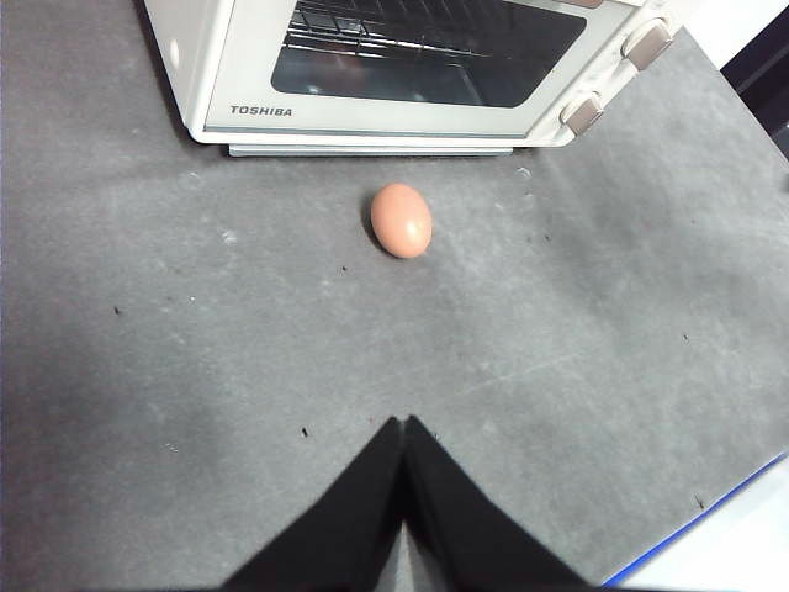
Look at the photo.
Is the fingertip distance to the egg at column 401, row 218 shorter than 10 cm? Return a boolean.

false

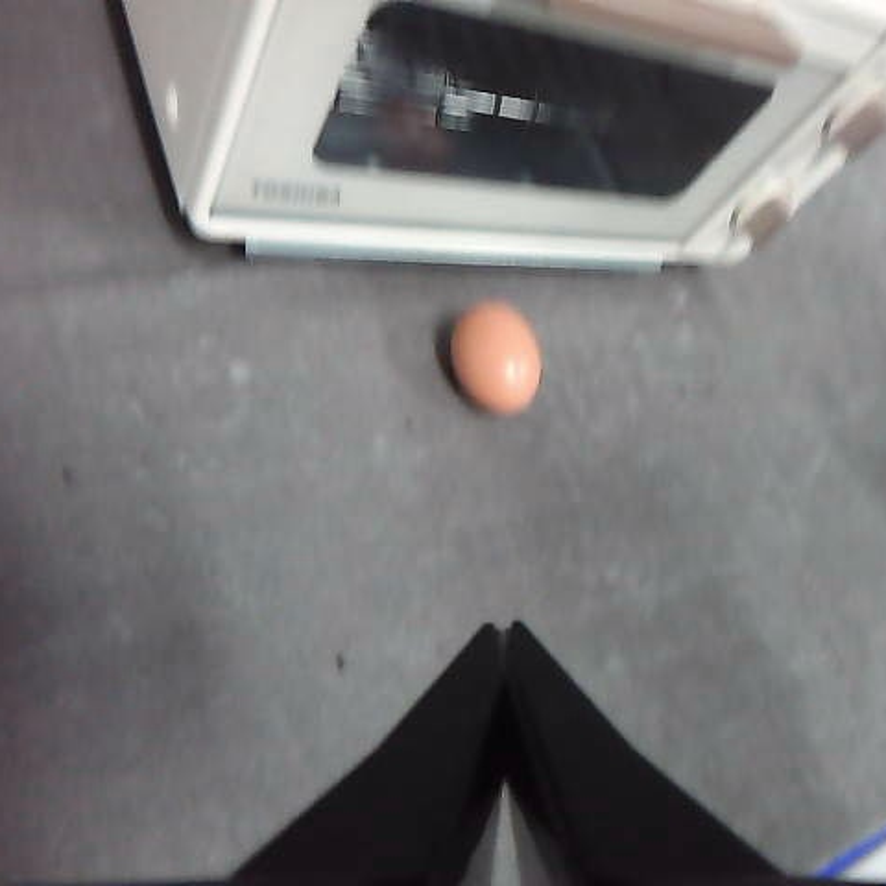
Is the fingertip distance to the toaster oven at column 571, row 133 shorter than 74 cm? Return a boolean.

true

